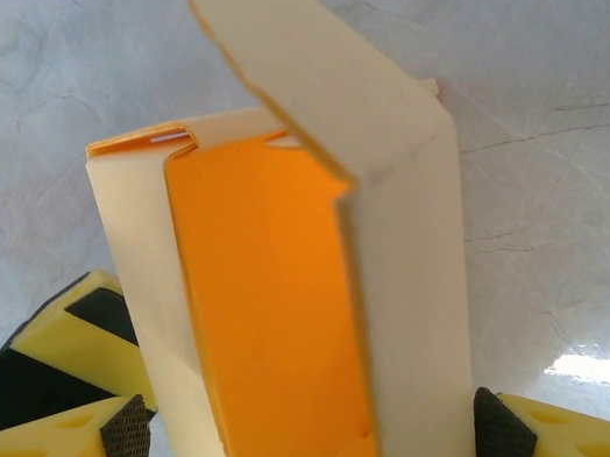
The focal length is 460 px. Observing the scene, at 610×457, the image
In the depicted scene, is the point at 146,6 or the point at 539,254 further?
the point at 146,6

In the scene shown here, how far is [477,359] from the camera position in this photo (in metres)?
0.177

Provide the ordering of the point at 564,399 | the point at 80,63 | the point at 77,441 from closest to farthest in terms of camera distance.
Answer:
the point at 77,441 < the point at 564,399 < the point at 80,63

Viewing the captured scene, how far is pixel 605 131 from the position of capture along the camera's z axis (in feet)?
0.432

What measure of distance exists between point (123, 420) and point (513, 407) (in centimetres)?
7.0

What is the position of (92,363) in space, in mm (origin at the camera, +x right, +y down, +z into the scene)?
(-74, 47, 157)

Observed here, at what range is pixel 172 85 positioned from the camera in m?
0.224

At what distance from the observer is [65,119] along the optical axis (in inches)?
11.28

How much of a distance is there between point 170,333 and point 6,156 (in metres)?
0.321

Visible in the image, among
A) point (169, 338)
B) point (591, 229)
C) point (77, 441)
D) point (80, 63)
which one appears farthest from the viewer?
point (80, 63)

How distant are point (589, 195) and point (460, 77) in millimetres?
54

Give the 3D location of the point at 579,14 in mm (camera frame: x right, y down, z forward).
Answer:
(75, -59, 127)

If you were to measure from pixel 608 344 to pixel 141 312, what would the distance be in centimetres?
14.6

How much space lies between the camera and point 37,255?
376mm

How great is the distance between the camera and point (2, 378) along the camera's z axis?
166mm

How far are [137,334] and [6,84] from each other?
0.281 meters

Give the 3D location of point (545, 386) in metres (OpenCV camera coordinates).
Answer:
(0.088, 0.058, 0.165)

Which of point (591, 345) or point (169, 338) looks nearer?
point (169, 338)

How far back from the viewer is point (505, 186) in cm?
15.2

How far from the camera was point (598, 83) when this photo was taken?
129mm

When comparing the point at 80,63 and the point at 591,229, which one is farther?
the point at 80,63

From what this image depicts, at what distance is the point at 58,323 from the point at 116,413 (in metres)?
0.088

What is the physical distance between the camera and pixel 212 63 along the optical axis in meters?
0.206
